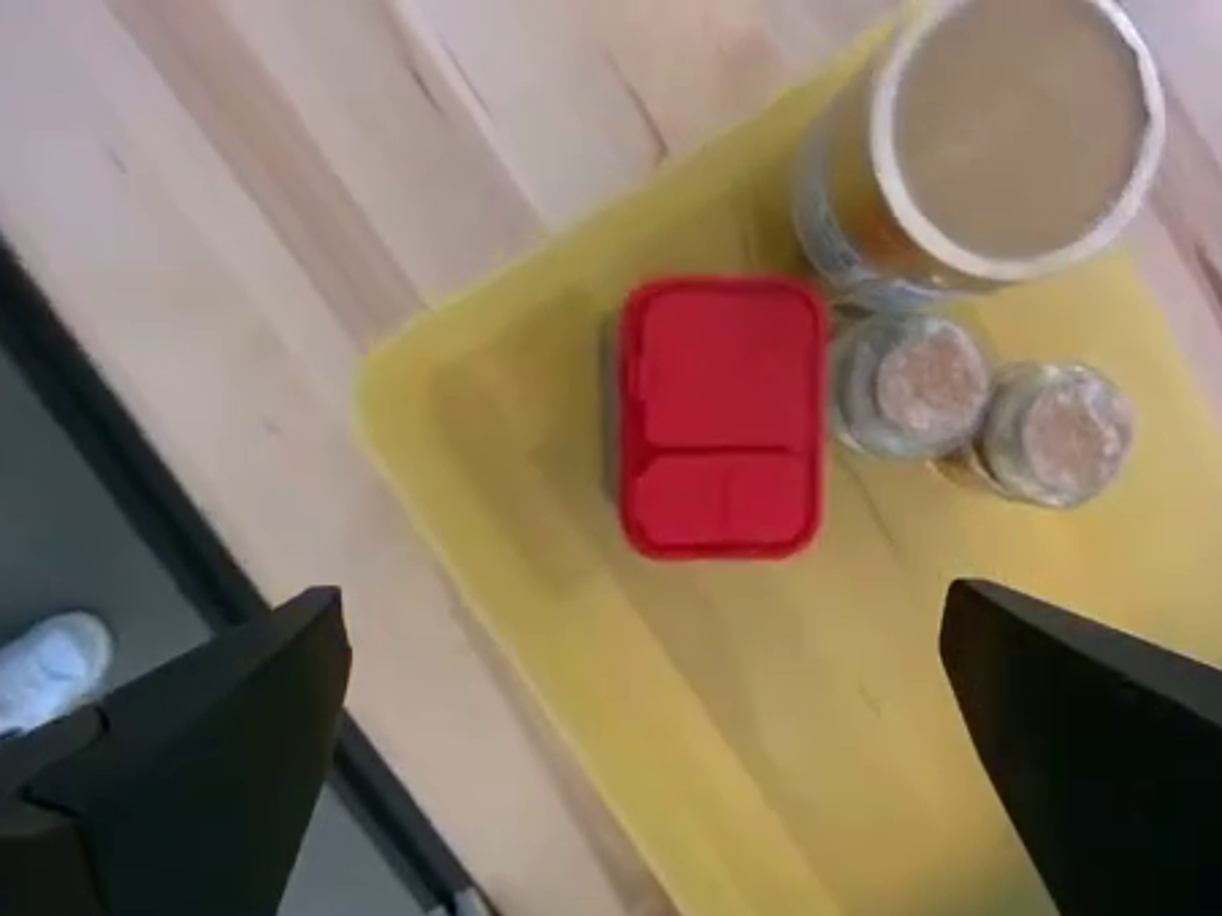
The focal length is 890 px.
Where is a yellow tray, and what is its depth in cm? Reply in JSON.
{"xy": [738, 681], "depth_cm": 29.3}
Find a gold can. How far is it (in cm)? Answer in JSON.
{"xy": [979, 161], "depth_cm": 16.9}
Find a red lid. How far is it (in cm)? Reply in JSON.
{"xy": [719, 348], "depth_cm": 19.9}
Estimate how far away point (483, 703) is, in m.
0.291
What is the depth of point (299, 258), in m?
0.274
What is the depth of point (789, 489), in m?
0.203
